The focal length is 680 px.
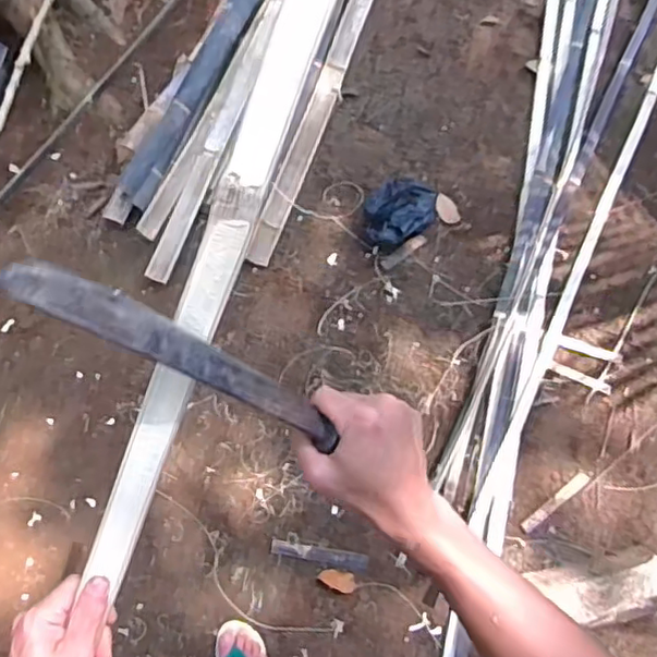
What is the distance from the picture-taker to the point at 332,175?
6.124ft

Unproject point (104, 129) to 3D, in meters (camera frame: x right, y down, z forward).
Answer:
(-0.631, -0.554, 1.909)

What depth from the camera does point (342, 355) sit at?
65.00 inches

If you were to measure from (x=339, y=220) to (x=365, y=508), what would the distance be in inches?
54.29

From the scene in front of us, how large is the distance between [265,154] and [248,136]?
1.5cm

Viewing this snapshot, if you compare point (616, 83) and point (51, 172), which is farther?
point (616, 83)

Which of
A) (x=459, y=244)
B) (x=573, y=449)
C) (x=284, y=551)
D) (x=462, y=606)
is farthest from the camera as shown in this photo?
(x=459, y=244)

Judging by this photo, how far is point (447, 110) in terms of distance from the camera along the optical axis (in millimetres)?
2010

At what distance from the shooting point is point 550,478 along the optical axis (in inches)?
63.20

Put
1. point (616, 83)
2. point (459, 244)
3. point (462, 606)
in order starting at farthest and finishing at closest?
point (616, 83)
point (459, 244)
point (462, 606)

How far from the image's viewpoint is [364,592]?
1.451 m

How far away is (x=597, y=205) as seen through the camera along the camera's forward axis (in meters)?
1.932

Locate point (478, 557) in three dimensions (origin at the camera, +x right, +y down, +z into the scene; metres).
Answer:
(0.107, 0.166, 0.495)

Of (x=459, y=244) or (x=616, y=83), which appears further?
(x=616, y=83)

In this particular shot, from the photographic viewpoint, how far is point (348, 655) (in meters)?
1.411

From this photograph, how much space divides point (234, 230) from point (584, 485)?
54.36 inches

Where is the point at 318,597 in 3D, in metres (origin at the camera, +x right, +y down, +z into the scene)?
(-0.022, 0.580, 1.428)

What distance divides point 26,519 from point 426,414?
954 mm

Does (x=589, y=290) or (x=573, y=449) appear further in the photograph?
(x=589, y=290)

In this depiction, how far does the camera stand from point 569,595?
4.630 ft

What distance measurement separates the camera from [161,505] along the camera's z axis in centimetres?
148.7

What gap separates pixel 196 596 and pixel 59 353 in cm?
66.9

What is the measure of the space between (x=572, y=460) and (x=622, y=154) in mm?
882
